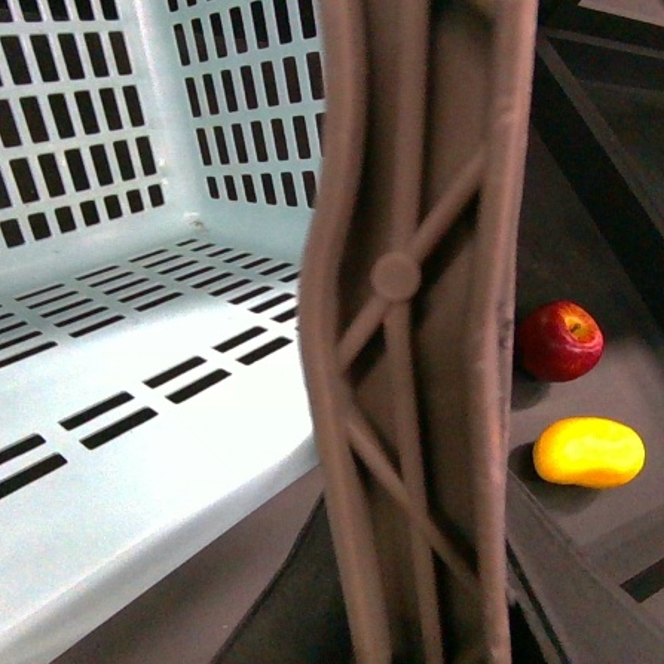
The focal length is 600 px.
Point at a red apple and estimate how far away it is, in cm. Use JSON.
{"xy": [559, 339], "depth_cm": 56.6}
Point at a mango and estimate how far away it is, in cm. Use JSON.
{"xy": [590, 452], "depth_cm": 51.7}
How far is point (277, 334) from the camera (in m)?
0.24
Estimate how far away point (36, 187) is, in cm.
30.2
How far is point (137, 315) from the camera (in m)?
0.26
